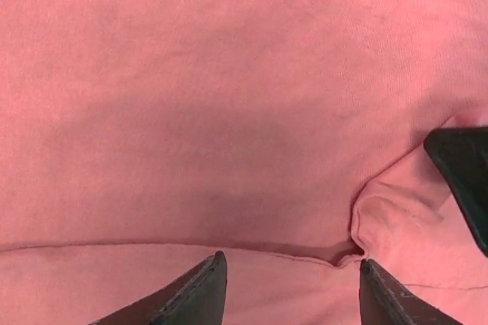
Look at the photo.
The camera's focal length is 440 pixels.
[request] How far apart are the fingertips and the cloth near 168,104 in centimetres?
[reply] Roughly 9.6 cm.
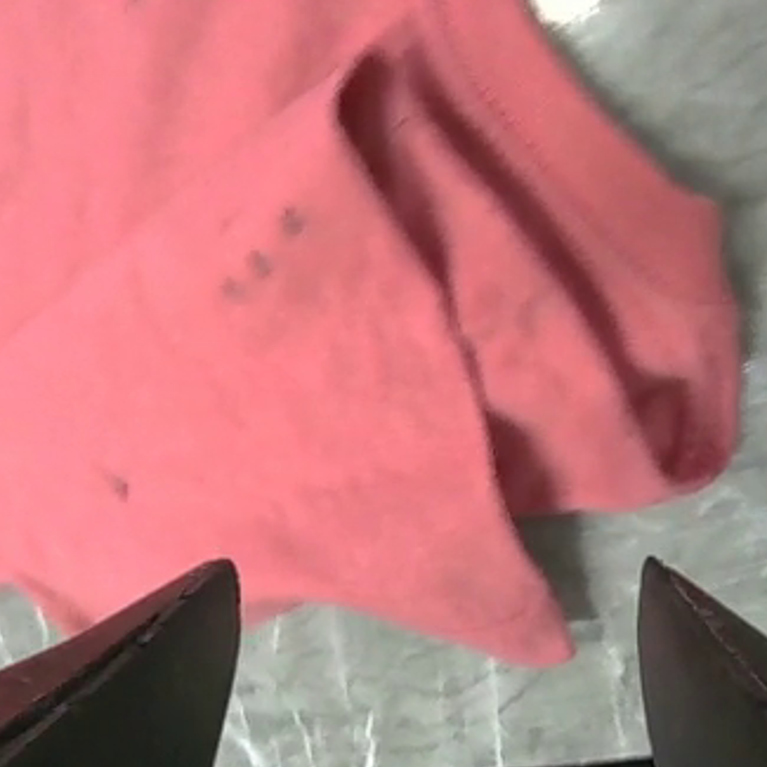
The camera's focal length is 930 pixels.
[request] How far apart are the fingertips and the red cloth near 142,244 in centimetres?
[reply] Roughly 14.3 cm.
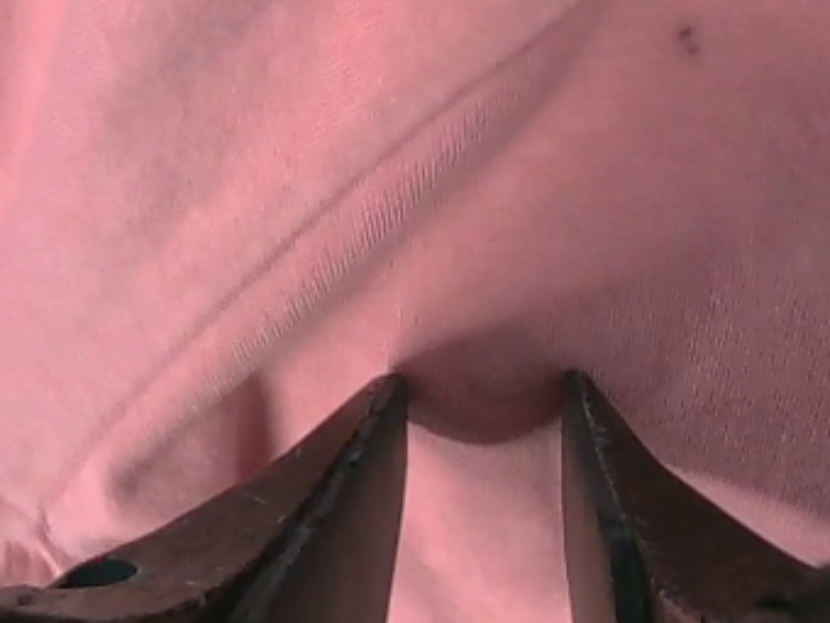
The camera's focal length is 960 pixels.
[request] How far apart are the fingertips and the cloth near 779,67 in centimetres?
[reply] Roughly 6.7 cm.
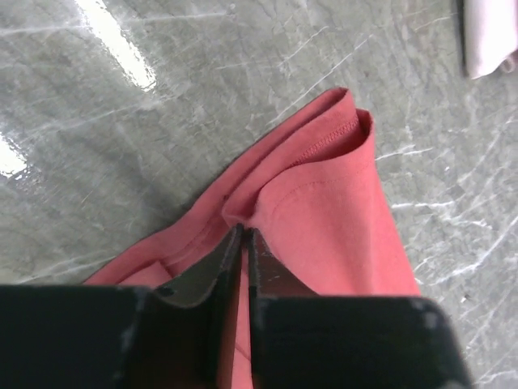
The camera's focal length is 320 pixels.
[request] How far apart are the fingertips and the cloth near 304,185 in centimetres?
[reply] Roughly 5.8 cm.
